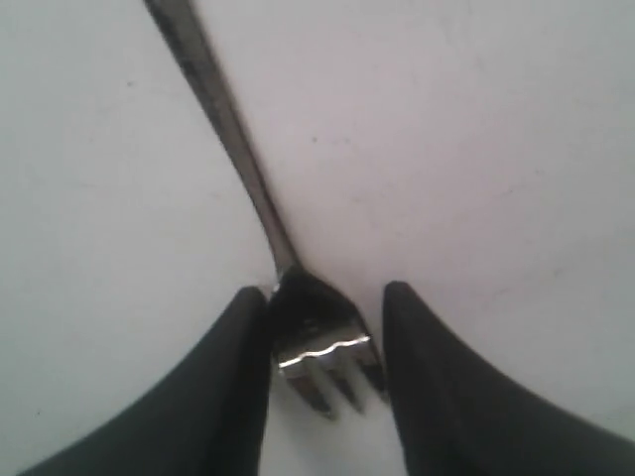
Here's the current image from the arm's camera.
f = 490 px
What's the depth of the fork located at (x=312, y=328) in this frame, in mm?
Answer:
Approx. 125 mm.
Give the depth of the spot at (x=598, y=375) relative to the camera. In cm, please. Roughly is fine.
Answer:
Approx. 14 cm.
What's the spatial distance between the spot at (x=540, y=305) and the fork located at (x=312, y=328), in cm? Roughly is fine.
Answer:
Approx. 6 cm.
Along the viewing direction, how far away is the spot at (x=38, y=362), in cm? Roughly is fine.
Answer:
Approx. 14 cm.
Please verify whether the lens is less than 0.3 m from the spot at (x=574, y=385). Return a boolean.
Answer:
True
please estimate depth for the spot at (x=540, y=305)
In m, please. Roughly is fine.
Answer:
Approx. 0.13 m.
